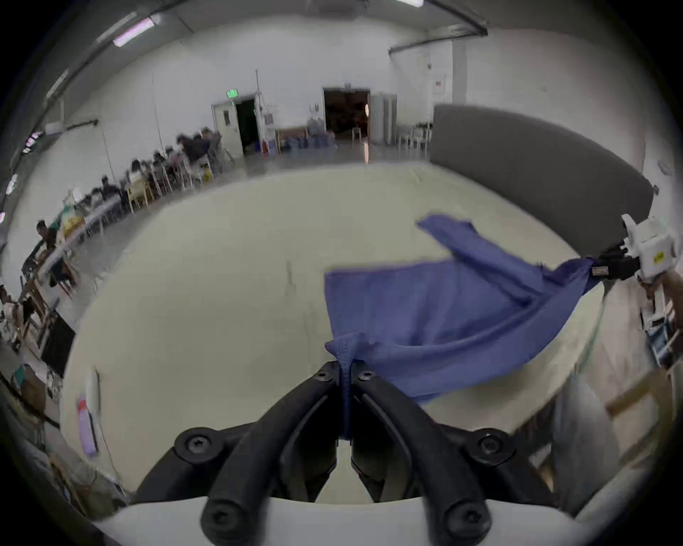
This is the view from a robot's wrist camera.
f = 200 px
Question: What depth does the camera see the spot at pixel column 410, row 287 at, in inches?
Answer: It's roughly 15.4 inches from the lens.

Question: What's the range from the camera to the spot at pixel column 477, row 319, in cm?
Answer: I'd say 32.3 centimeters.

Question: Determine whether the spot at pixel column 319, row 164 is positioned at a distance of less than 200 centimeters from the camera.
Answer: no

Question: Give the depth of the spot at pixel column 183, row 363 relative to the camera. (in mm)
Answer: Around 268 millimeters.

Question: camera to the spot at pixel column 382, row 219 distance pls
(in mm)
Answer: I'd estimate 615 millimeters.

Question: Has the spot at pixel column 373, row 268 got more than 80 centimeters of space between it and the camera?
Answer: no

